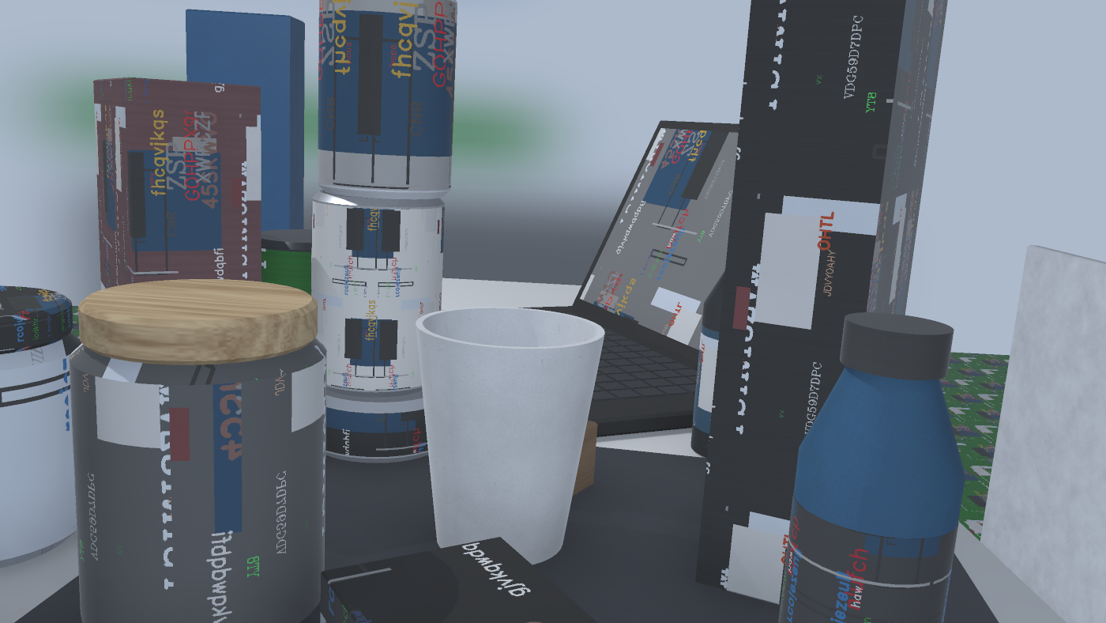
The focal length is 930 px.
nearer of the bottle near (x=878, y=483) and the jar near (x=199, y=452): bottle
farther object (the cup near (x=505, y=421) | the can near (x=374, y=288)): can
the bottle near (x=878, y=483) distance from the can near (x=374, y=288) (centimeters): 31.3
